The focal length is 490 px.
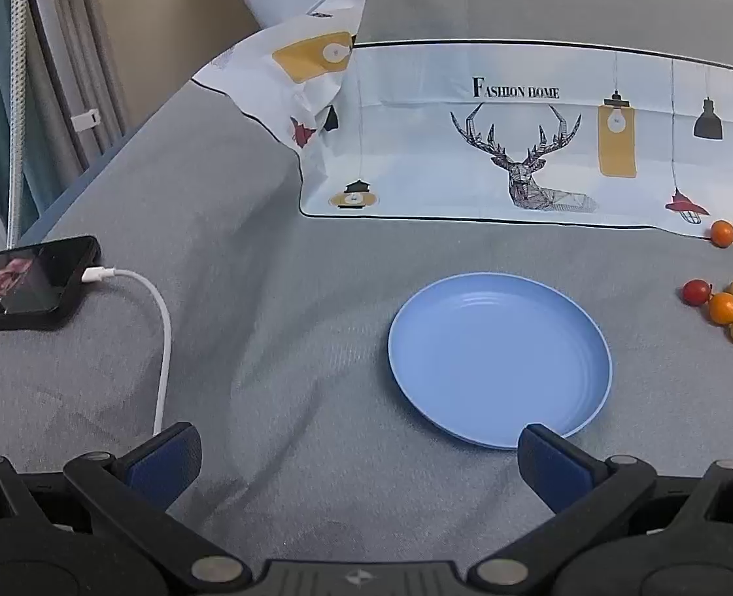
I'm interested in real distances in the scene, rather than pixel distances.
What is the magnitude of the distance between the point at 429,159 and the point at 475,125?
86mm

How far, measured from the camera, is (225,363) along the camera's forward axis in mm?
386

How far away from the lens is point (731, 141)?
578 mm

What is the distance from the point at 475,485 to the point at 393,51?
0.566 m

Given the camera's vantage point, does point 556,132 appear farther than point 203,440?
Yes

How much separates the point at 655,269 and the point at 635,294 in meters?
0.062

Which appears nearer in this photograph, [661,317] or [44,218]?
[44,218]

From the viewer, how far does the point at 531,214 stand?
1.919ft

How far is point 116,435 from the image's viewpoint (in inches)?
9.46

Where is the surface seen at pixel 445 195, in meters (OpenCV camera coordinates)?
(0.104, -0.134, 0.625)

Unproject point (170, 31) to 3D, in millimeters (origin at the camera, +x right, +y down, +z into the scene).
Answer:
(-389, -533, 807)

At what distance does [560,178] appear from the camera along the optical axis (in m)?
0.639

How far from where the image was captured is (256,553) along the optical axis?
0.949 ft

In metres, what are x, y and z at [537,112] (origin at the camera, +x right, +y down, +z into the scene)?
(0.247, -0.269, 0.636)

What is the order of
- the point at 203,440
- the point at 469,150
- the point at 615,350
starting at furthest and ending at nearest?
1. the point at 469,150
2. the point at 615,350
3. the point at 203,440

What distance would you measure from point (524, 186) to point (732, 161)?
1.223ft

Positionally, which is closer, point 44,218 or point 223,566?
point 223,566

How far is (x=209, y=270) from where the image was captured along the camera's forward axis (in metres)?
0.366

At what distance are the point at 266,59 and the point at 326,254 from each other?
0.268 m

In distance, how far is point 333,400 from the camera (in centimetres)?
39.1

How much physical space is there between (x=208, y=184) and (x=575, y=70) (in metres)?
0.528

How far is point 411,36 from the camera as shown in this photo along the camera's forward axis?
2.001ft

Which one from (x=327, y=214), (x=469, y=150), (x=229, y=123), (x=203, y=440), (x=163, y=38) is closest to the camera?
(x=203, y=440)
